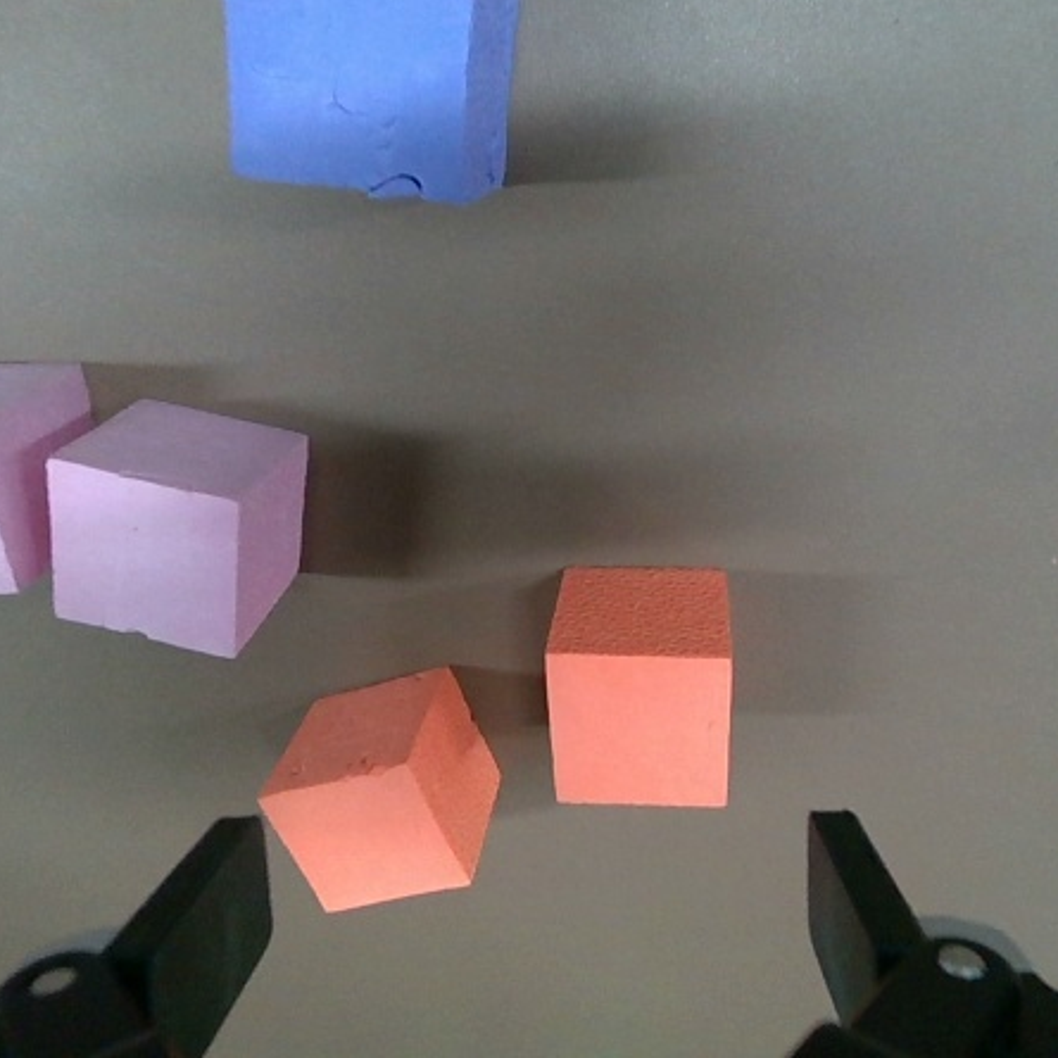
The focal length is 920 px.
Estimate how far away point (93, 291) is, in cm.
31.7
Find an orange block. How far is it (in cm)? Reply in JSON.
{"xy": [381, 795], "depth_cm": 32.2}
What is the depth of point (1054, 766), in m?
0.365
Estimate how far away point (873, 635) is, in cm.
34.7
